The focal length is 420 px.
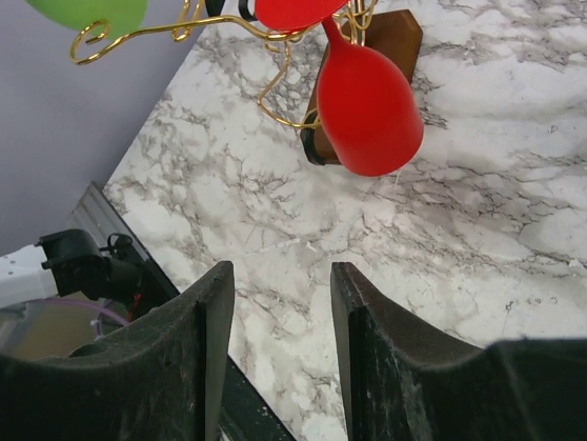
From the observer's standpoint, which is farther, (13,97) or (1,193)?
(1,193)

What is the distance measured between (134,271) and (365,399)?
0.626 meters

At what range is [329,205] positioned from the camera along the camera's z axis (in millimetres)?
513

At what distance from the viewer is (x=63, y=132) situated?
0.768 meters

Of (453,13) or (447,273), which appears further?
(453,13)

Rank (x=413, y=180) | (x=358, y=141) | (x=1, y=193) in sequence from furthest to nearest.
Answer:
(x=1, y=193)
(x=413, y=180)
(x=358, y=141)

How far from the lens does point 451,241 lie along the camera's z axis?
418 millimetres

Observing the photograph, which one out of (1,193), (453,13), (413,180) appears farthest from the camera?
(1,193)

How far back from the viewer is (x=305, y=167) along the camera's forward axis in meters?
0.551

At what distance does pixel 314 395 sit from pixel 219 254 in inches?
9.39

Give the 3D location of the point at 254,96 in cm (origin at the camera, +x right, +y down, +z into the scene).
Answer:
(-6.2, -19.6, 65.3)

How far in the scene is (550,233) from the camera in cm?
37.0

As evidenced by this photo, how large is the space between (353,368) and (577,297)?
34.3cm

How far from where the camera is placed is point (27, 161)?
755 millimetres

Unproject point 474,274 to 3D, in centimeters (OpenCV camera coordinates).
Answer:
(17.6, 5.2, 39.6)

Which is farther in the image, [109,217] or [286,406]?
[109,217]

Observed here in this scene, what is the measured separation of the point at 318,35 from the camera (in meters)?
0.612

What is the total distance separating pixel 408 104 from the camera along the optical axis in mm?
314

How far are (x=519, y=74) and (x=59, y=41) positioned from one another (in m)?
0.699

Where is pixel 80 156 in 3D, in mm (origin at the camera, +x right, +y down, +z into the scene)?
(-415, -125, 809)

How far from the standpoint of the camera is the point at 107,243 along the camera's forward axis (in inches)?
28.99

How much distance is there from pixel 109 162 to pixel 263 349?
558mm

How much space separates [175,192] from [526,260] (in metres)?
0.526
